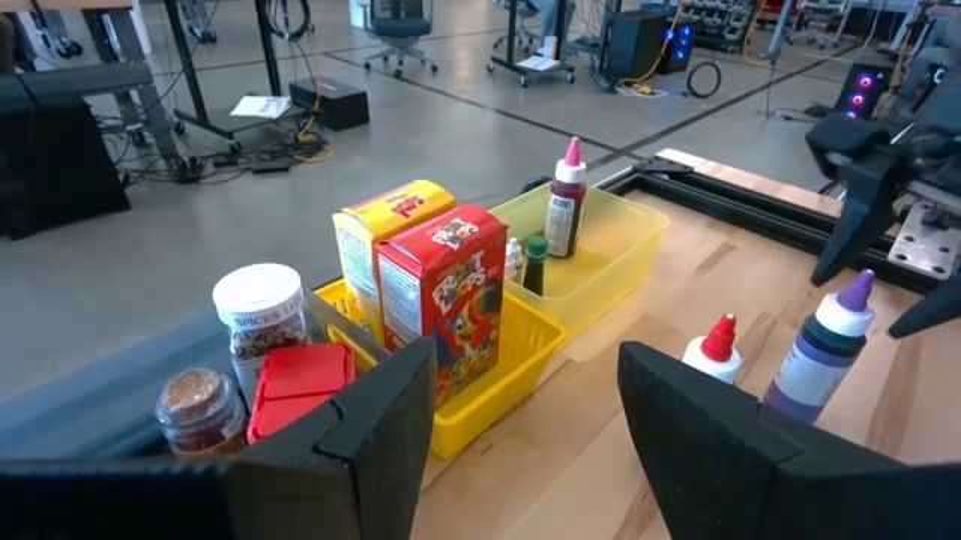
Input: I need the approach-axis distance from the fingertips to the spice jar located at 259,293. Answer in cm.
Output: 13.8 centimetres.
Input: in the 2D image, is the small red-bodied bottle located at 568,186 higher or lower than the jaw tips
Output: Higher.
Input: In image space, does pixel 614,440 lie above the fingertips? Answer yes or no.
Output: No.
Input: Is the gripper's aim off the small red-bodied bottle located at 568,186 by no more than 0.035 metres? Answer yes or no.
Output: No.
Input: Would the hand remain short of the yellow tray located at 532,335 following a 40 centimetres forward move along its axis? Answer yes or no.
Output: No.
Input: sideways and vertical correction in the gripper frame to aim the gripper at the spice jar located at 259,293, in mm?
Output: Left by 129 millimetres, then down by 41 millimetres.
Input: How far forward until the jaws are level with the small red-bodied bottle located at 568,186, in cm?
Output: 35.9 centimetres.
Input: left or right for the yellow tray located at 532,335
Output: Right.
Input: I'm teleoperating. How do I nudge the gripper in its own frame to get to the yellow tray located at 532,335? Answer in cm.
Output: Right by 2.2 centimetres, then down by 10.0 centimetres, then forward by 20.8 centimetres.
